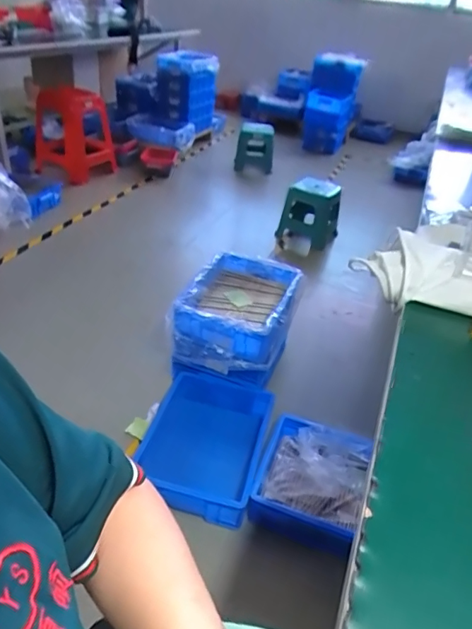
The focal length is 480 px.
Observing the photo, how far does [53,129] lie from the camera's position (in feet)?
7.00

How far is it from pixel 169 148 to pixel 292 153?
2.011 feet

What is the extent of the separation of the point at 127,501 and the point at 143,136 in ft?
6.76

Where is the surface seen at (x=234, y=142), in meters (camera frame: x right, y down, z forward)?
(-0.009, -0.894, 2.479)

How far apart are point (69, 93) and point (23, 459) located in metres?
2.18

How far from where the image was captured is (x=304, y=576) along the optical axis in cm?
110.1

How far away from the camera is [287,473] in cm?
119.2

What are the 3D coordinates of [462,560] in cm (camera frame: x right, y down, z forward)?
(18.8, 20.5, 39.7)

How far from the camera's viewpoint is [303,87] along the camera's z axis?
227.7 cm

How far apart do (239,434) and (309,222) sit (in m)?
0.99

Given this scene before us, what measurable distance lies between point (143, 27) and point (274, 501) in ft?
6.81

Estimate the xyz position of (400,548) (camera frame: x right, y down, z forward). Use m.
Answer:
(0.140, 0.199, 0.406)

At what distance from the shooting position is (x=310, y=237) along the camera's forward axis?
6.629 ft

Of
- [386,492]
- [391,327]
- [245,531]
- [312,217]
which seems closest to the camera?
[386,492]

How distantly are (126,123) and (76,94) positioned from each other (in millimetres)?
241

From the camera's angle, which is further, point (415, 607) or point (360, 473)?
point (360, 473)

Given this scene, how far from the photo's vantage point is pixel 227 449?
1427 millimetres

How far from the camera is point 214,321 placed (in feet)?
4.25

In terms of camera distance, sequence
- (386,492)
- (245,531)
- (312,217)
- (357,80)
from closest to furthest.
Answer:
1. (386,492)
2. (245,531)
3. (312,217)
4. (357,80)

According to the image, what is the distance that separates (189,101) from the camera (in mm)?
2281

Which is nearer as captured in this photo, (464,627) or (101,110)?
(464,627)

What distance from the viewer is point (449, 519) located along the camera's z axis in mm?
430

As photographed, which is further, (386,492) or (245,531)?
(245,531)
